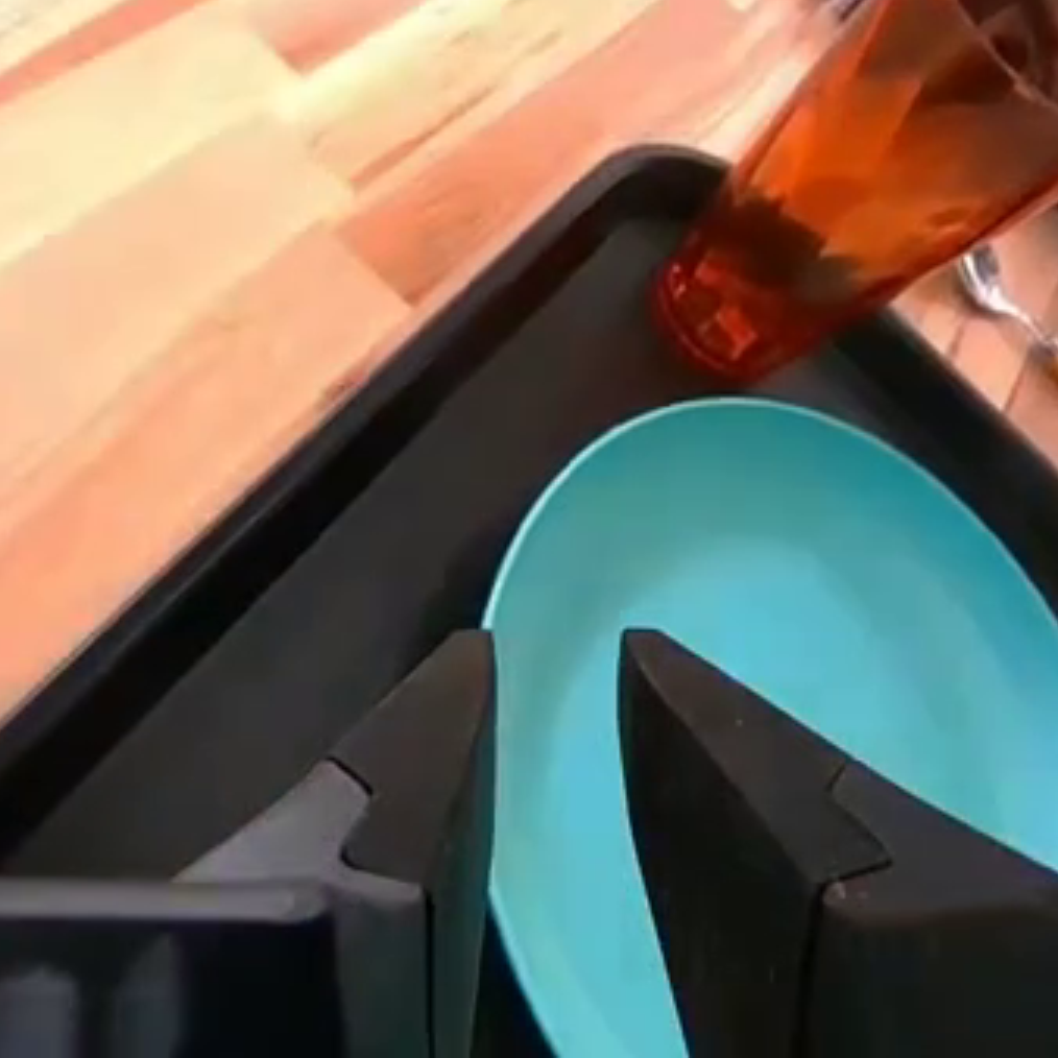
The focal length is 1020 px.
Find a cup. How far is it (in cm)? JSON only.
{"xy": [981, 98], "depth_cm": 27.2}
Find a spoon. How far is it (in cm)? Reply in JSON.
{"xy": [981, 280], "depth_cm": 50.1}
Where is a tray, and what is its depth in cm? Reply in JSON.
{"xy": [242, 662], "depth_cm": 27.8}
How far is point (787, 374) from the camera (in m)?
0.418
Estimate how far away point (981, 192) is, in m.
0.294
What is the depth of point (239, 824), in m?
0.261
